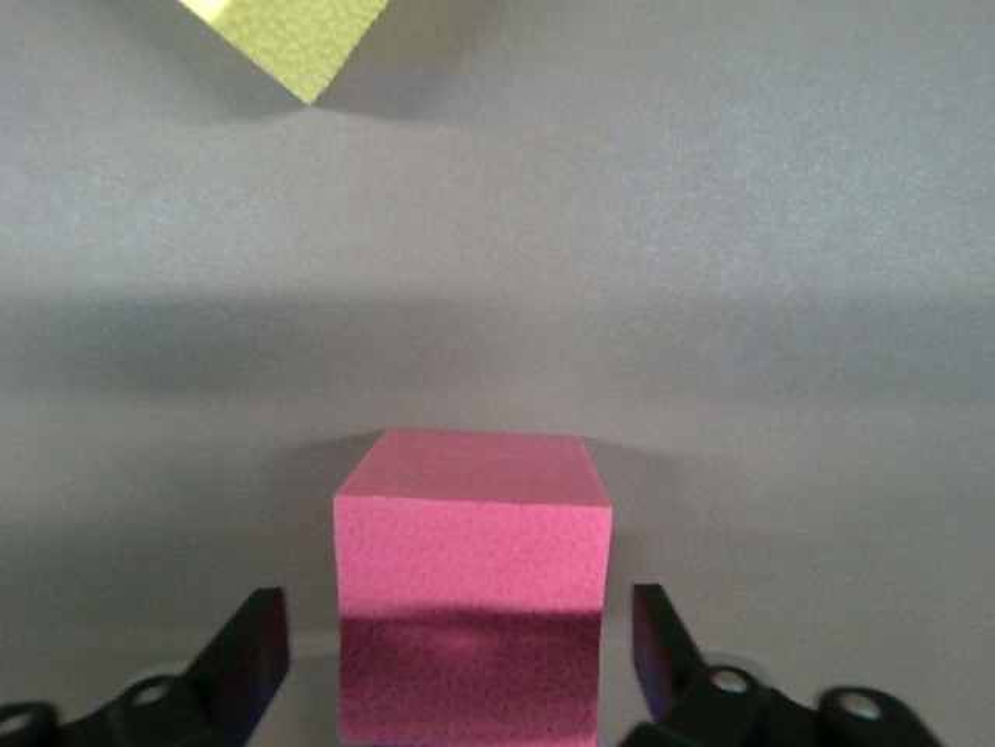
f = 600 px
How far left or right of the fingertips is the pinkish-red block located at (471,536)? Measure in centimetres. Answer: Right 0.4 centimetres.
what's the side-to-side gap from the fingers to the yellow block located at (299,39)
Measure in centimetres. Answer: Left 3.7 centimetres.
In the wrist cam, what up/down offset separates the end effector's pointing axis from the yellow block located at (299,39)? Measure in centimetres. Answer: Up 14.0 centimetres.
